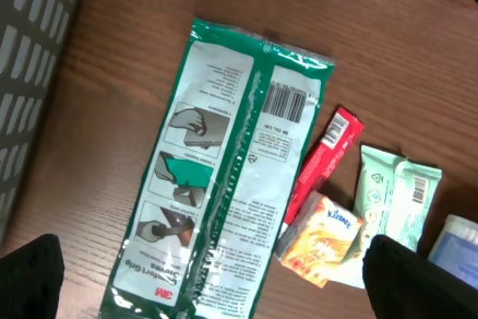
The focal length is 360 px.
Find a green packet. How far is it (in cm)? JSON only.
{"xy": [189, 271], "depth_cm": 31.9}
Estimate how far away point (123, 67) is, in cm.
33.5
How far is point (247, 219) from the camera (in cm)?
32.2
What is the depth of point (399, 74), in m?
0.358
